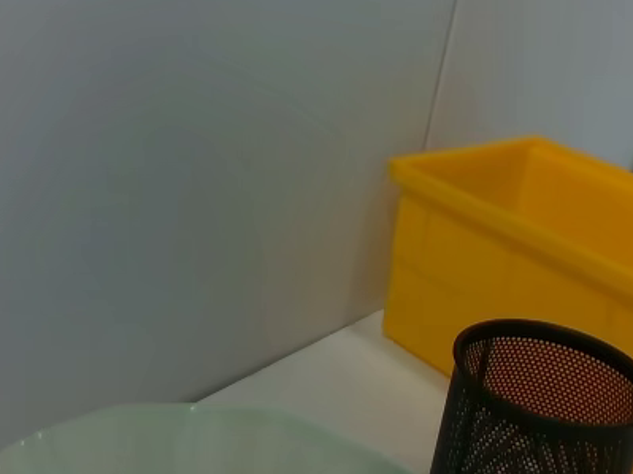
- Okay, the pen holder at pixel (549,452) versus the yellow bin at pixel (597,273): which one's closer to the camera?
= pen holder
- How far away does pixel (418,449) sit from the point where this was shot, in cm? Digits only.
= 52.5
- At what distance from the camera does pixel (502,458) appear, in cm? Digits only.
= 39.0
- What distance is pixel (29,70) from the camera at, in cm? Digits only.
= 36.9
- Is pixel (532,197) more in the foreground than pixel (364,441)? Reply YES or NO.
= NO.
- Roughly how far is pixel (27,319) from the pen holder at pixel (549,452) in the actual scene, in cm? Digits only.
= 22.3
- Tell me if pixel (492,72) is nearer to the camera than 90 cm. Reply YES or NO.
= YES.
